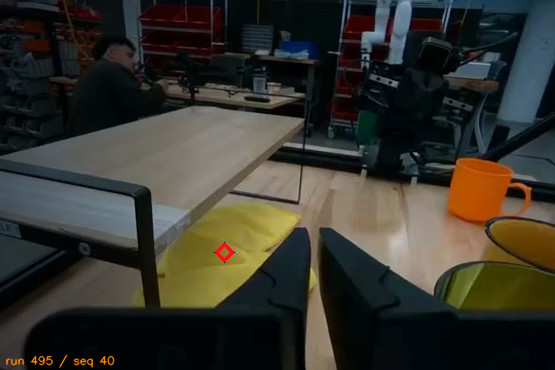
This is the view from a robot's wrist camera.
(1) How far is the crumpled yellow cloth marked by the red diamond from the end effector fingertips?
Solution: About 246 millimeters straight-line.
